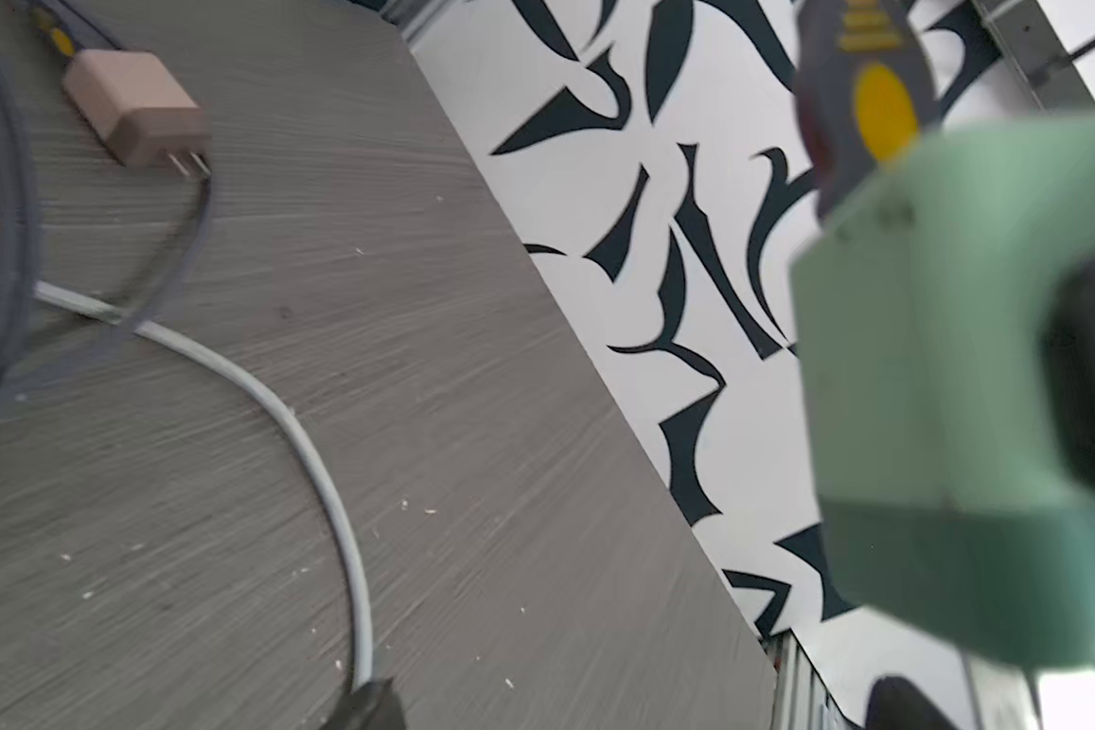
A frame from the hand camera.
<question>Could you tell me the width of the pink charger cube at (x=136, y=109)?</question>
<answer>That'd be about 46 mm.</answer>
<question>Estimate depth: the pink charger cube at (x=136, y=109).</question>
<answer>Around 295 mm.</answer>
